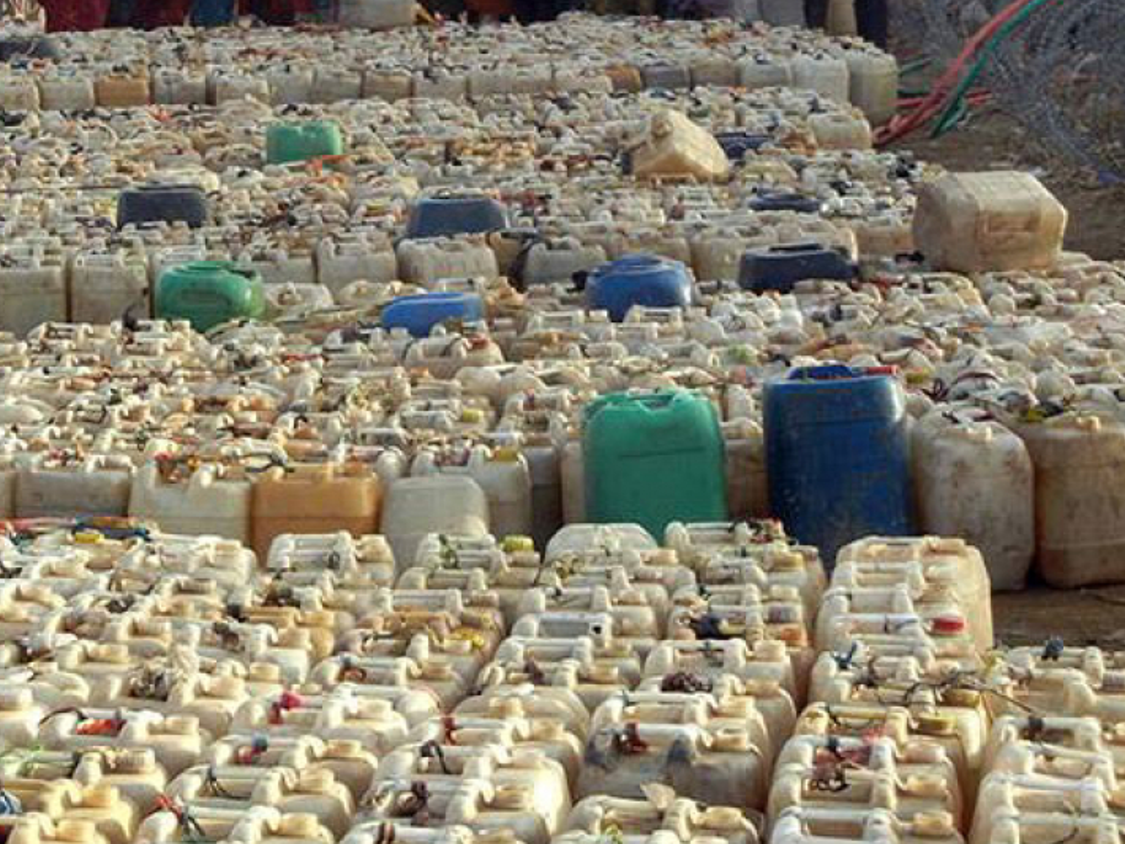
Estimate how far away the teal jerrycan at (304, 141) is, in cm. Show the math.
Edges: (264, 144), (343, 139)
Actual span ≈ 33.9 cm
Span in the image = √((343 - 264)² + (144 - 139)²) = 79 px
Focal length ≈ 2960 px
Depth = focal length × actual span / span in the image = 2960 × 33.9 / 79 = 1270.2 cm
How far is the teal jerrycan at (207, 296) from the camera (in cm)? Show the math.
Edges: (151, 297), (264, 298)
Actual span ≈ 36.0 cm
Span in the image = √((264 - 151)² + (298 - 297)²) = 113 px
Depth = focal length × actual span / span in the image = 2960 × 36.0 / 113 = 943.0 cm
